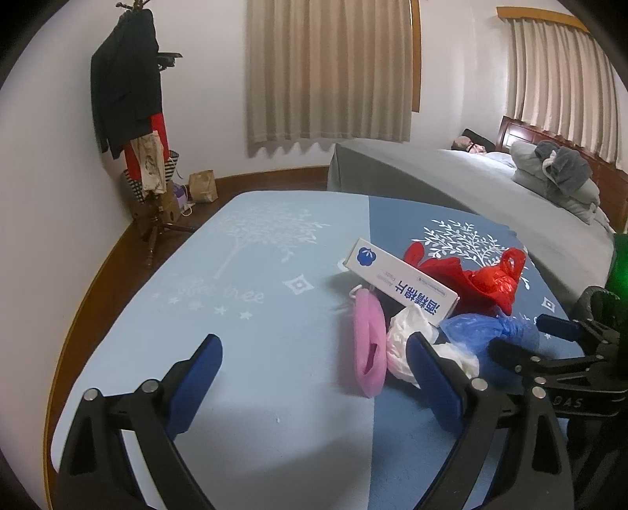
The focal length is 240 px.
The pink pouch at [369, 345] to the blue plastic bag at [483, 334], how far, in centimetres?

9.3 cm

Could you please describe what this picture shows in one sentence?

A robot's black and blue grippers are over a table holding a white box, a pink item and crumpled red, white and blue items, with a bed, curtains and a coat stand in the background.

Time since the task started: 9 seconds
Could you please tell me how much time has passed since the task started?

9 seconds

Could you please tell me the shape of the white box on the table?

It is a long rectangular box.

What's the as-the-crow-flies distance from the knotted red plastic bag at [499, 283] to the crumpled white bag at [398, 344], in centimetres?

14.7 cm

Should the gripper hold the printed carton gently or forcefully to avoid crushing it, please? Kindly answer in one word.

Gently

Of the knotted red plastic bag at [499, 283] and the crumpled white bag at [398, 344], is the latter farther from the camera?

no

